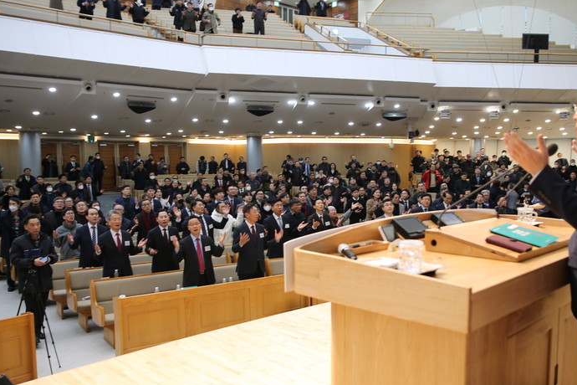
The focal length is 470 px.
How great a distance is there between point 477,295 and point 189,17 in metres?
12.4

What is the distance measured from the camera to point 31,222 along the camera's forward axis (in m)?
5.33

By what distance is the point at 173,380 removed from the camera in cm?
322

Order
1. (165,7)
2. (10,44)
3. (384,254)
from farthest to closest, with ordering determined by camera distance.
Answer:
(165,7)
(10,44)
(384,254)

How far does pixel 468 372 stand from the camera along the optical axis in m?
1.26

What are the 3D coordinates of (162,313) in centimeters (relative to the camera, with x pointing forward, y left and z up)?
(465, 122, -118)

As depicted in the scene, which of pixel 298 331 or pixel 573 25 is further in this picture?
pixel 573 25

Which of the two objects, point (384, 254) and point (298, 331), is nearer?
point (384, 254)

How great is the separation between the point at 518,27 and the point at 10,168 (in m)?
22.1

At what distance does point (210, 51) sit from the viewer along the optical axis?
11.8 meters

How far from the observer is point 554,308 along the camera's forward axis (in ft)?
5.55

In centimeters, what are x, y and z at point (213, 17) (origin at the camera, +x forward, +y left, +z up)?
(1245, 190, 452)

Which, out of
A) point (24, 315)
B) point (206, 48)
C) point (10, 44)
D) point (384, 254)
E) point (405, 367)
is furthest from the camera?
point (206, 48)

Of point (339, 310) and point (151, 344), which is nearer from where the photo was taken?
point (339, 310)

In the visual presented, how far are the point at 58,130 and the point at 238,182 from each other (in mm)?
7770

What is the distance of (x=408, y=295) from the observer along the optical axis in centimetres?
127

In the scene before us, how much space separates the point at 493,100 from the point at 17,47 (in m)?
12.9

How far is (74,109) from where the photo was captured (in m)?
13.8

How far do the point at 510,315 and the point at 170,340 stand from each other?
155 inches

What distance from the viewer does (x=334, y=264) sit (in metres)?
1.45

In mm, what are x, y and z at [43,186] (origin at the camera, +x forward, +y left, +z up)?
(11428, 5662, 133)

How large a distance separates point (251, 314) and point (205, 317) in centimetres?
50

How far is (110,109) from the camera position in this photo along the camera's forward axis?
14110 mm
